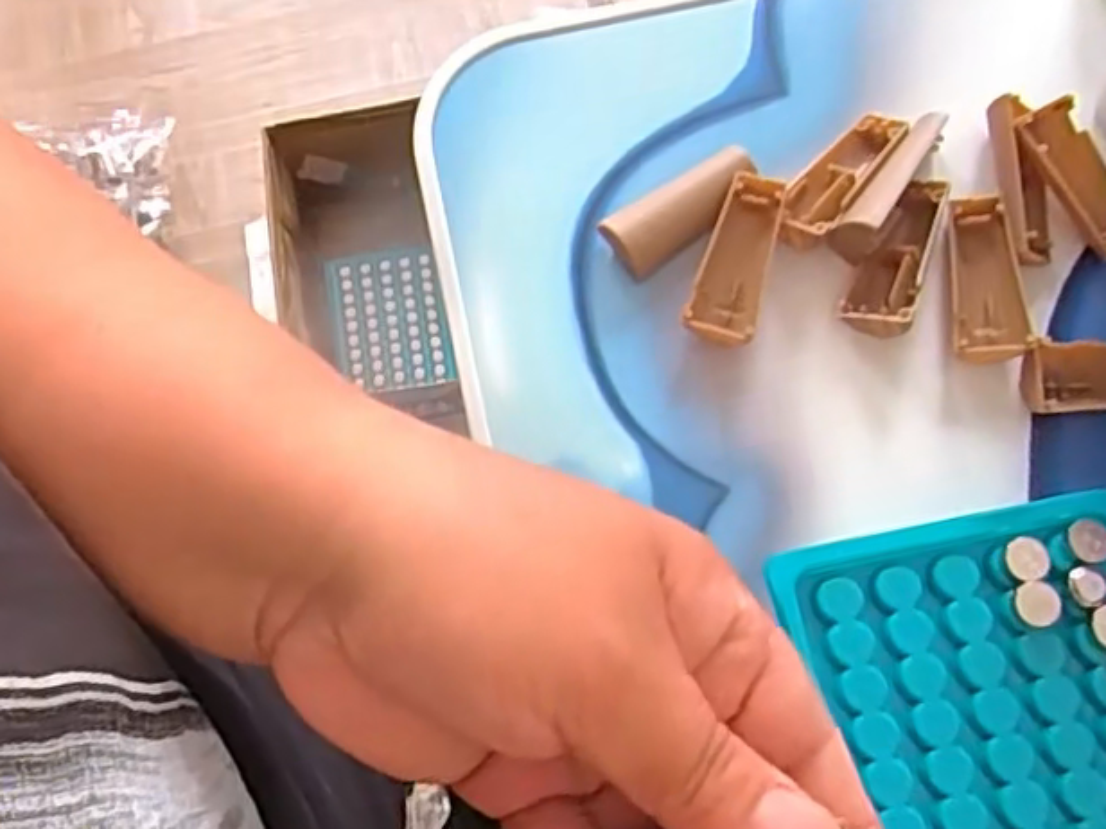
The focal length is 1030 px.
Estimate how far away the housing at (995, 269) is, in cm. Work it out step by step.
Endpoints: (983, 196), (996, 362)
Physical span ~ 4.9 cm
Apparent span = sqrt((996 - 983)**2 + (362 - 196)**2) = 167 px
Depth = focal length * physical span / apparent span = 1030 * 4.9 / 167 = 30.2 cm
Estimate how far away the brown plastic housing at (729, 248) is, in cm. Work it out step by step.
Endpoints: (756, 174), (714, 342)
Physical span ~ 5.1 cm
Apparent span = sqrt((756 - 714)**2 + (342 - 174)**2) = 173 px
Depth = focal length * physical span / apparent span = 1030 * 5.1 / 173 = 30.4 cm
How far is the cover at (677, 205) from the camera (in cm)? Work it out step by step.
Endpoints: (615, 255), (753, 163)
Physical span ~ 5.0 cm
Apparent span = sqrt((753 - 615)**2 + (255 - 163)**2) = 166 px
Depth = focal length * physical span / apparent span = 1030 * 5.0 / 166 = 31.0 cm
